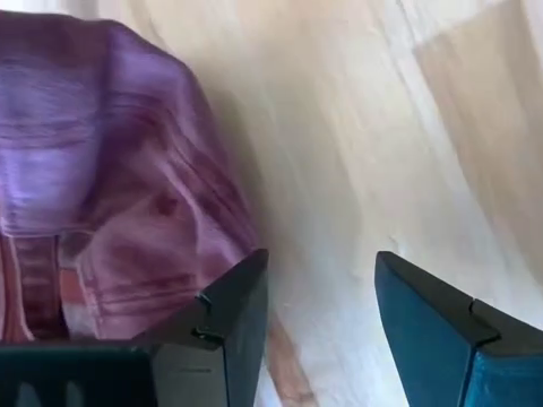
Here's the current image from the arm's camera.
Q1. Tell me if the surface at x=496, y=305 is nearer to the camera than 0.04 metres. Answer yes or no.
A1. No

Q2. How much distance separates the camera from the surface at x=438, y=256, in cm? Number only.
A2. 11.5

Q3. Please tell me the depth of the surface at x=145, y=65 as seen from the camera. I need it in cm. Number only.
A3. 12.9

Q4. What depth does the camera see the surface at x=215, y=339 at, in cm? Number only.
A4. 5.8

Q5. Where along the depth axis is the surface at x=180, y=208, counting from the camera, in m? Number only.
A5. 0.136

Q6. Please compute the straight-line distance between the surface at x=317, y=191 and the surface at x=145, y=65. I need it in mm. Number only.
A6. 74

